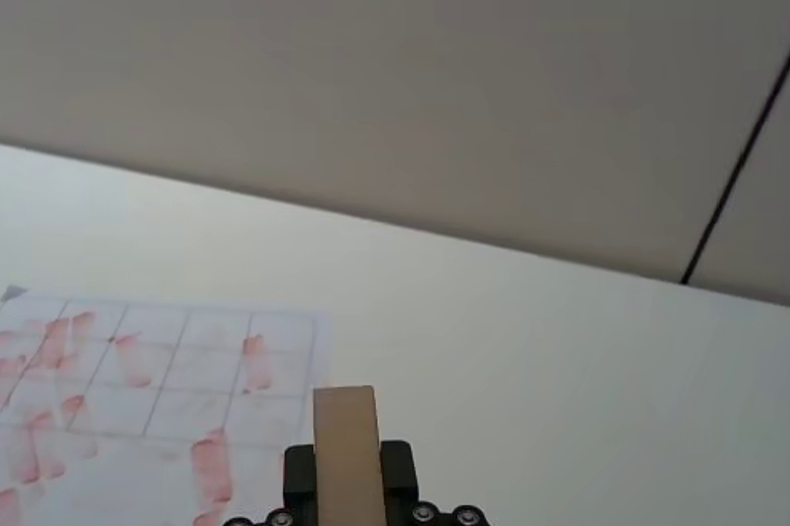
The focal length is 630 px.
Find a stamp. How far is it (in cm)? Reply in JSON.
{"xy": [347, 477], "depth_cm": 16.4}
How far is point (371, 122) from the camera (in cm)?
40.7
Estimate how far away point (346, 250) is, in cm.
42.3
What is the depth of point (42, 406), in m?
0.33
